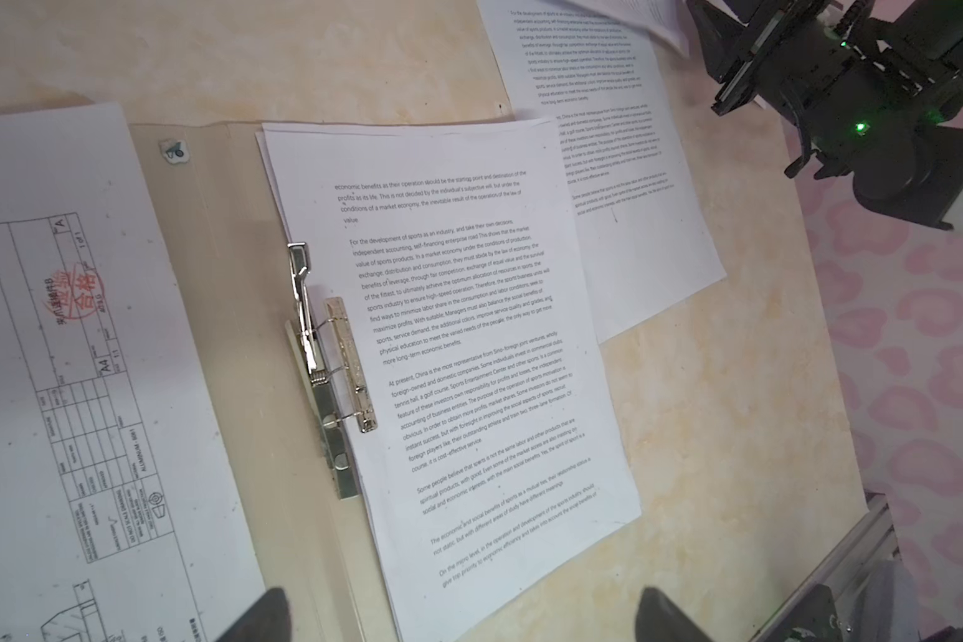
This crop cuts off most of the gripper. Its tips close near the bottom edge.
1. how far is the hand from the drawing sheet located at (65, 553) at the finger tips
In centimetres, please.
19.6
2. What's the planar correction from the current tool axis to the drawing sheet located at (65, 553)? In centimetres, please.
17.2 to the left / 6.1 down
